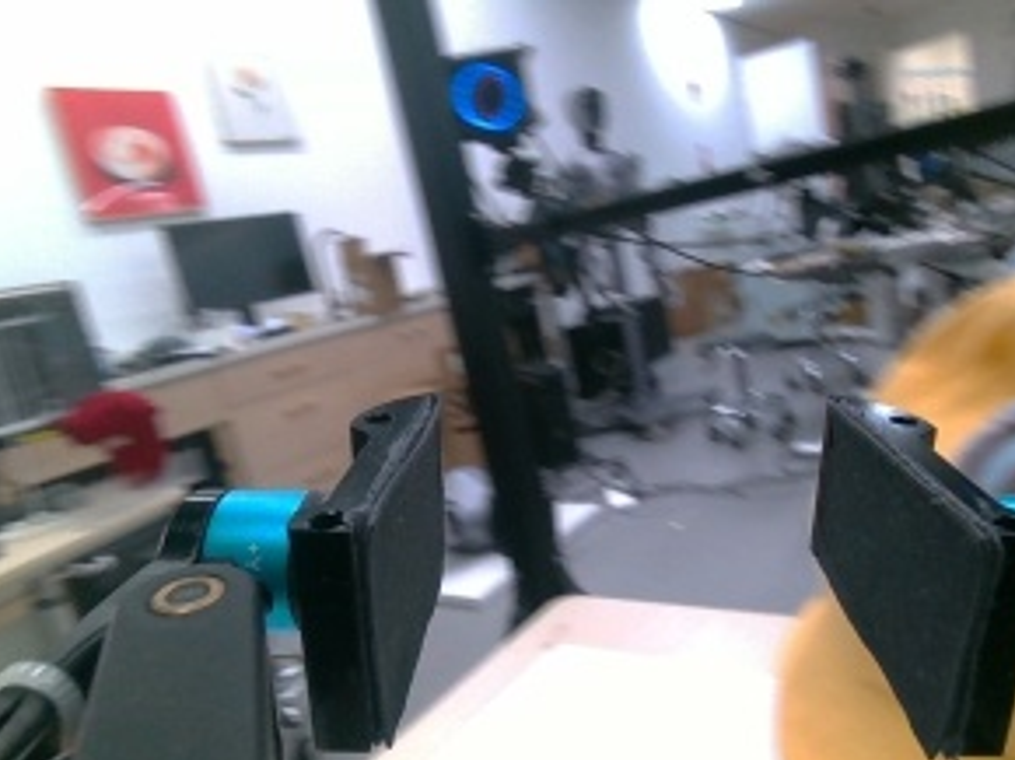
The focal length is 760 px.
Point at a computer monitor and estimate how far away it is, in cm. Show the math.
Pixel: (236, 253)
Opposite edges: (181, 276), (306, 260)
Size in the image = √((306 − 181)² + (276 − 260)²) = 126 px
Real size ≈ 56.7 cm
Distance from the camera = focal length × real size / size in the image = 760 × 56.7 / 126 = 342.0 cm
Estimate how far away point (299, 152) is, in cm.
366.6
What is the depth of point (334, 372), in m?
3.13
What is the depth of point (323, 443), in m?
3.06
